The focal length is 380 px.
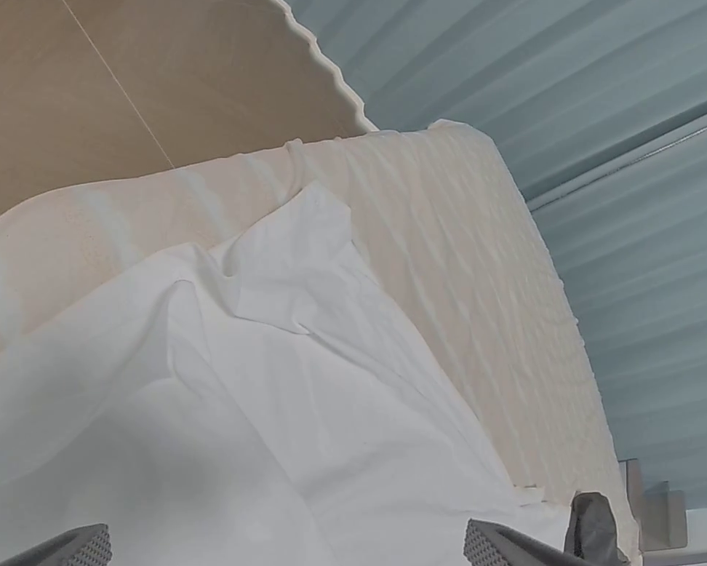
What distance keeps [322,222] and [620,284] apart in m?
1.41

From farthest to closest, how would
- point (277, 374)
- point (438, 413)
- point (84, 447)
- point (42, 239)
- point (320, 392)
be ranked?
1. point (438, 413)
2. point (320, 392)
3. point (277, 374)
4. point (42, 239)
5. point (84, 447)

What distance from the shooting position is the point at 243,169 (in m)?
0.32

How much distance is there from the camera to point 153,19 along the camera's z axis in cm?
92.0

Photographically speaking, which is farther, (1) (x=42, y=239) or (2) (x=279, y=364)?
(2) (x=279, y=364)

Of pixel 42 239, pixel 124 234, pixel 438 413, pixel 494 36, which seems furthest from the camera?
pixel 494 36

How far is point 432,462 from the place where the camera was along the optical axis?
1.066ft

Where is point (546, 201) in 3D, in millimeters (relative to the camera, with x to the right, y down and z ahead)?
(705, -306, 1336)

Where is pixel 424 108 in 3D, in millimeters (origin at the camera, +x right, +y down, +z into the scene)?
(291, -689, 1466)

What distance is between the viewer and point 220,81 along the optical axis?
1015 millimetres

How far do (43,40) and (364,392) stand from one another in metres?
1.03

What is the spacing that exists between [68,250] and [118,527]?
0.15 metres

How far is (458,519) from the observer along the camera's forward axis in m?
0.33

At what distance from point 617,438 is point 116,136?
217.4cm

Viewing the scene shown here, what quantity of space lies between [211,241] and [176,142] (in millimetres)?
710

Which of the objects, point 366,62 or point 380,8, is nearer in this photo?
point 380,8

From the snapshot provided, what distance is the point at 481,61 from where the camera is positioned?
129.3 cm

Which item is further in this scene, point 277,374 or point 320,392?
point 320,392

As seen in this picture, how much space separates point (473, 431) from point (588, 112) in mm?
1277

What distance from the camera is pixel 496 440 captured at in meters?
0.45

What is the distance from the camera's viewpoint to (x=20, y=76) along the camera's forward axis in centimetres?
56.2

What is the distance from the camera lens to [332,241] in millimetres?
333

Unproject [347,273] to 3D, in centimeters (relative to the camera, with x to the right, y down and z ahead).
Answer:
(-0.5, -0.8, 33.9)
